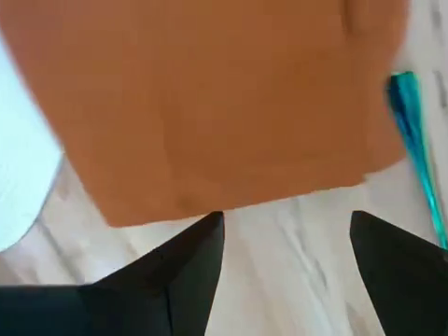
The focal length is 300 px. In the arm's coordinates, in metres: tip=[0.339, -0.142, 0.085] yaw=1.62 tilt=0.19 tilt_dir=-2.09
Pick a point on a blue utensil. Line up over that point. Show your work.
Blue utensil: at (418, 148)
Spot straight below the gripper: (296, 166)
Offset right in the picture ~ 0.070 m
Offset up in the picture ~ 0.013 m
Picture right, in the arm's axes = (cos(yaw), sin(yaw)) = (cos(1.62), sin(1.62)) = (-0.049, 0.999)
Picture up, in the arm's axes = (-sin(yaw), cos(yaw)) = (-0.999, -0.049)
Move = offset right * picture right + offset up * picture up = 0.070 * (-0.049, 0.999) + 0.013 * (-0.999, -0.049) = (-0.016, 0.069) m
Target = tip + move = (0.339, -0.142) + (-0.016, 0.069) = (0.323, -0.073) m
Distance to move = sqrt((-0.016)**2 + 0.069**2) = 0.071 m
Lined up before the move (within 0.02 m)? 0.071 >= 0.02, so no
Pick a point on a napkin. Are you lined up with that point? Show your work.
Napkin: at (219, 102)
Spot straight below the gripper: (296, 166)
Offset right in the picture ~ -0.047 m
Offset up in the picture ~ 0.037 m
Picture right, in the arm's axes = (cos(yaw), sin(yaw)) = (cos(1.62), sin(1.62)) = (-0.049, 0.999)
Picture up, in the arm's axes = (-sin(yaw), cos(yaw)) = (-0.999, -0.049)
Move = offset right * picture right + offset up * picture up = -0.047 * (-0.049, 0.999) + 0.037 * (-0.999, -0.049) = (-0.035, -0.049) m
Target = tip + move = (0.339, -0.142) + (-0.035, -0.049) = (0.304, -0.191) m
Distance to move = sqrt((-0.035)**2 + (-0.049)**2) = 0.060 m
Lined up (within 0.02 m)? 0.060 >= 0.02, so no
